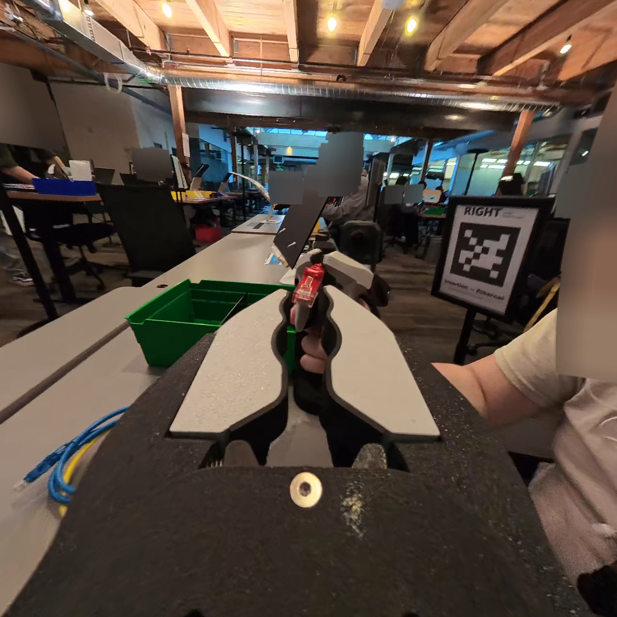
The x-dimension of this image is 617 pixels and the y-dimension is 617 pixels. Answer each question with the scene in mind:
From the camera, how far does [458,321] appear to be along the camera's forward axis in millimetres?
2302

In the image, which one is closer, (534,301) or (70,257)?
(534,301)

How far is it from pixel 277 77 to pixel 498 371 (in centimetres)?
614.8

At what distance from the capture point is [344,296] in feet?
0.39

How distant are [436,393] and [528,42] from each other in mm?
6399

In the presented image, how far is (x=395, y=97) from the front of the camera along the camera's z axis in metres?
4.86

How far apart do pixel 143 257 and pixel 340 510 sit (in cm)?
155.7

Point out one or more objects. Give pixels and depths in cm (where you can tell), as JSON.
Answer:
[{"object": "green bin", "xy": [187, 320]}, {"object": "red plug", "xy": [307, 283], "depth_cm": 16.0}, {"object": "grey table", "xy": [67, 367], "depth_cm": 45.9}, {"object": "grey wedge", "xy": [300, 317], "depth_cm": 20.5}]

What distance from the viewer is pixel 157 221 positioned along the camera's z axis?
142.0 centimetres

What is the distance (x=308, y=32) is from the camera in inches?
162.73

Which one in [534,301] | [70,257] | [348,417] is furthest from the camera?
[70,257]

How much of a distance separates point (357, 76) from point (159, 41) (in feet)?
11.61

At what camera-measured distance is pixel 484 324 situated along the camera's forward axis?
220.3cm

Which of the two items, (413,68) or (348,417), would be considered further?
(413,68)

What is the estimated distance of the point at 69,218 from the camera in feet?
8.07

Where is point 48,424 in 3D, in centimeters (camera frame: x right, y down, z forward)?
(-35.0, 15.6, 34.7)

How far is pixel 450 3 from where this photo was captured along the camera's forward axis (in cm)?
346.6

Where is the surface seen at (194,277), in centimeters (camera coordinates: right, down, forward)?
(-44.4, -12.1, 100.9)
